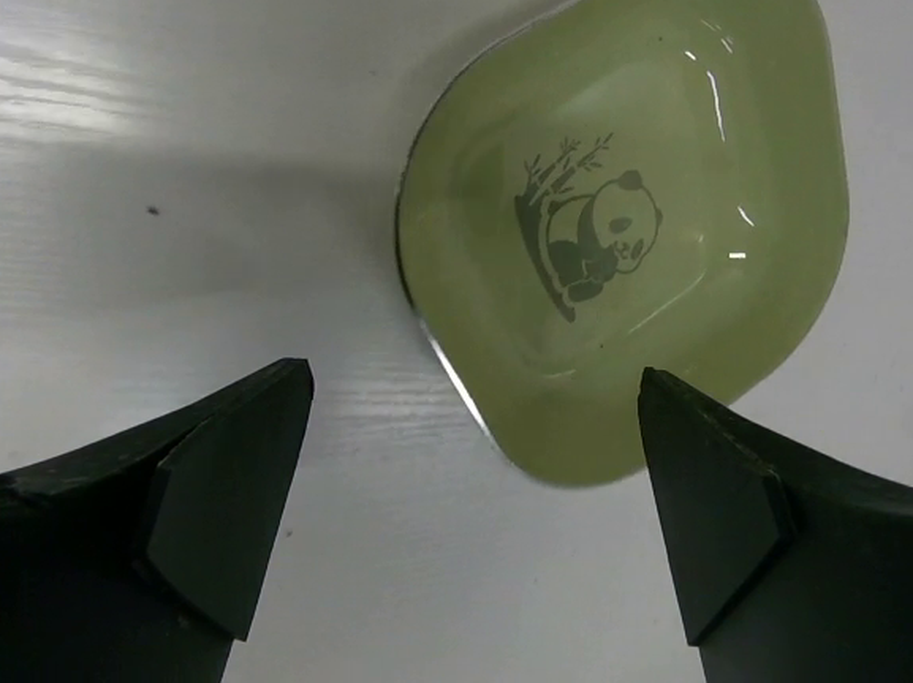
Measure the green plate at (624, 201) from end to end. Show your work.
Physical size ≈ 14.5 cm
Edges: (431, 334), (835, 104)
Apparent size = √((835 − 431)² + (334 − 104)²) = 465 px
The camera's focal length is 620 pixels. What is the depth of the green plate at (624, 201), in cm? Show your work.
Depth = focal length × physical size / apparent size = 620 × 14.5 / 465 = 19.3 cm
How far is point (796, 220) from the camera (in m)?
0.222
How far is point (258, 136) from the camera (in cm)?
15.5
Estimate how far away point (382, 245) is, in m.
0.179
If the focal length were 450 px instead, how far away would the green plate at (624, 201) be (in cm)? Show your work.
Depth = focal length × physical size / apparent size = 450 × 14.5 / 465 = 14.0 cm
